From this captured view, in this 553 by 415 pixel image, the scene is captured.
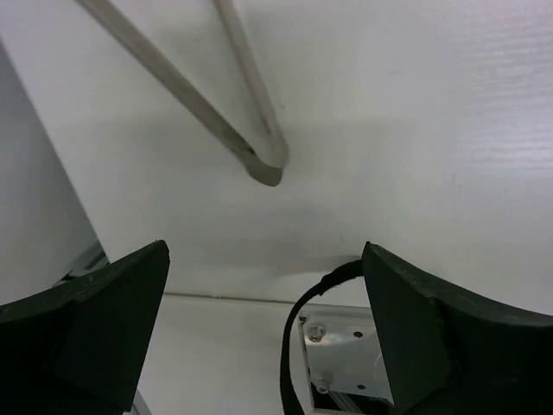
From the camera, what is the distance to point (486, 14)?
0.14 meters

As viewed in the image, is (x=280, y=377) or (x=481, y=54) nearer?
(x=481, y=54)

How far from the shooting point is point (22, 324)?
66mm

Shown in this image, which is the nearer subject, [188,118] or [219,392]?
[188,118]

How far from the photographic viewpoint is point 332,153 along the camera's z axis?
0.620ft

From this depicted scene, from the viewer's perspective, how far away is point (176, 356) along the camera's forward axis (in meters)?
0.32

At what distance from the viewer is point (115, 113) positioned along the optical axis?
0.21 m

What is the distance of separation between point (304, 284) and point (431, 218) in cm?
9.9

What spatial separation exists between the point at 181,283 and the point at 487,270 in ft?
0.72

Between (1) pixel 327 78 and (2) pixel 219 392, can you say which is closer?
(1) pixel 327 78

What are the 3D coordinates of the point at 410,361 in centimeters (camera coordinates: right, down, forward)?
(3.7, 4.4, 9.6)

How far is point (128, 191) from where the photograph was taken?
243 mm

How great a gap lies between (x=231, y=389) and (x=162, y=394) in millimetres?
94

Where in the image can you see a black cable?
[286, 347]

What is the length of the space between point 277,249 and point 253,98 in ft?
0.33

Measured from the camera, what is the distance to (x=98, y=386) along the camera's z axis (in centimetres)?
9.3

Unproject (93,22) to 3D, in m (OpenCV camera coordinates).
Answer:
(-0.104, -0.103, 0.187)

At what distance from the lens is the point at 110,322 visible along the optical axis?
0.10m
